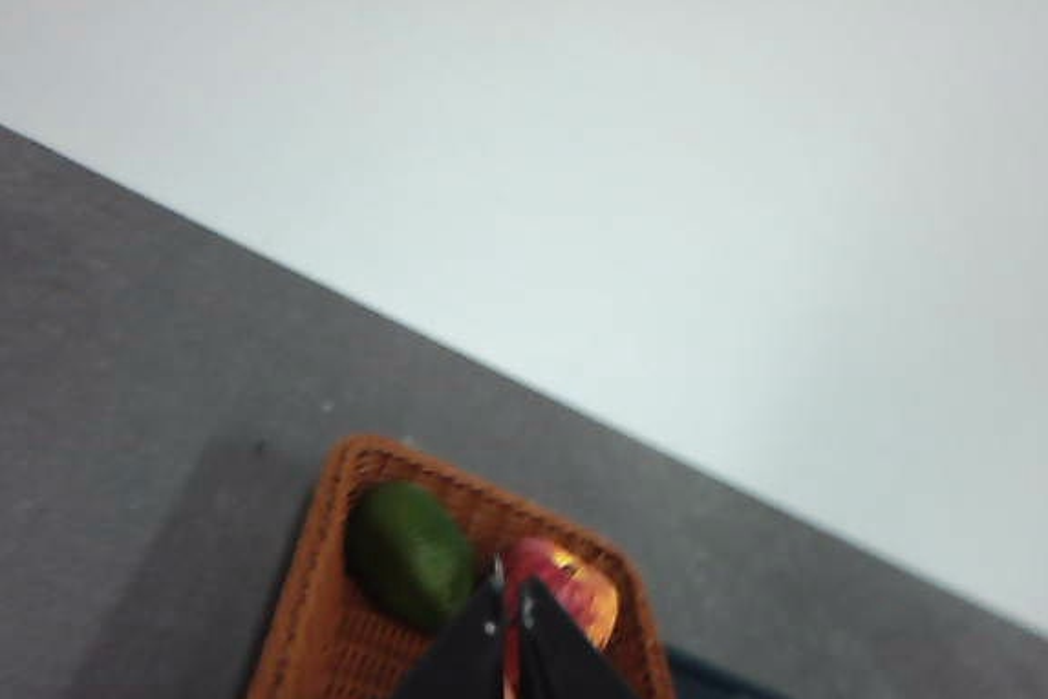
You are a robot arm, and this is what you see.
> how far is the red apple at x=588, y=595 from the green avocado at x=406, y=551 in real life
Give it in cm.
9 cm
